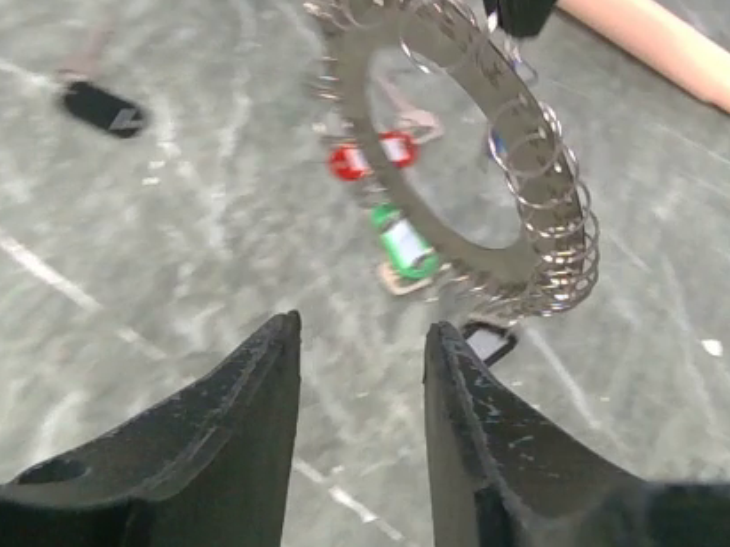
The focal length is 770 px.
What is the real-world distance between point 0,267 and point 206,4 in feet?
0.646

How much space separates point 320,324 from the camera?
14.95 inches

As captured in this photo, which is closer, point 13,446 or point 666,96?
point 13,446

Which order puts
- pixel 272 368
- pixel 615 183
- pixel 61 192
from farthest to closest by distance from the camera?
pixel 615 183, pixel 61 192, pixel 272 368

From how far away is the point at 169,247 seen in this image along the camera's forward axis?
15.39 inches

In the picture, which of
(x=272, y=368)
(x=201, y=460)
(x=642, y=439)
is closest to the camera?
(x=201, y=460)

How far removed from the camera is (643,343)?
1.280 feet

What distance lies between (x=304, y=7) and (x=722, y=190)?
27.2cm

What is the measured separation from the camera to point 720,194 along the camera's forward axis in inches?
17.09

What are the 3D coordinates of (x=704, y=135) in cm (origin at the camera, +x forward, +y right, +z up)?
(45.2, 20.5, 8.3)

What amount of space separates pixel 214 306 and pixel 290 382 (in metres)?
0.244

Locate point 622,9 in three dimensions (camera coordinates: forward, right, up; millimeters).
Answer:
(448, 155, 159)

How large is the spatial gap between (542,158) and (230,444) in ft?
0.535

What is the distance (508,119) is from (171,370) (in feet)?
0.697

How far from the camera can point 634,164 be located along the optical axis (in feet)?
1.436

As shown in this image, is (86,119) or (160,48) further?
(160,48)

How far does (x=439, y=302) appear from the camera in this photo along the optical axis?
39.0cm

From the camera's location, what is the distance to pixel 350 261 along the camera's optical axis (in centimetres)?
39.6

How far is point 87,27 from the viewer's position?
0.445 metres

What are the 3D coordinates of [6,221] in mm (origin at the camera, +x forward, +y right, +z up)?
(389, -179, 27)

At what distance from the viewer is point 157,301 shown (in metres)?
0.378

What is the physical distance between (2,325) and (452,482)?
32.5 cm

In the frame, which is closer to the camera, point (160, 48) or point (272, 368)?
point (272, 368)
